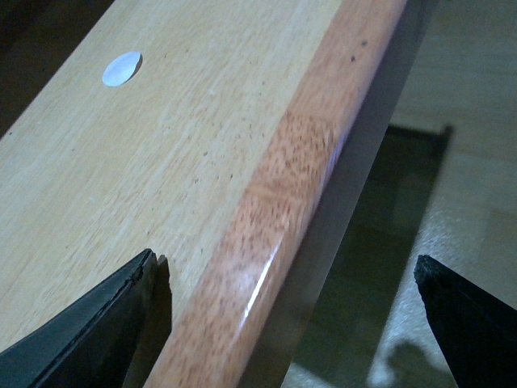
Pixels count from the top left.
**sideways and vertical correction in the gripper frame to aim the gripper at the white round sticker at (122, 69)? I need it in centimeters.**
Aligning the claw with the white round sticker at (122, 69) in gripper coordinates takes 7.8 centimeters to the left and 4.5 centimeters up.

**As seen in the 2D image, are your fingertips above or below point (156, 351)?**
The fingertips appear above point (156, 351) in the 2D image.

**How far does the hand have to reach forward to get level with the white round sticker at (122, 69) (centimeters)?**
The white round sticker at (122, 69) lies ahead of the gripper tips, along the gripper axis, by 9.6 centimeters.

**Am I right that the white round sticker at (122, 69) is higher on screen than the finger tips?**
Yes.

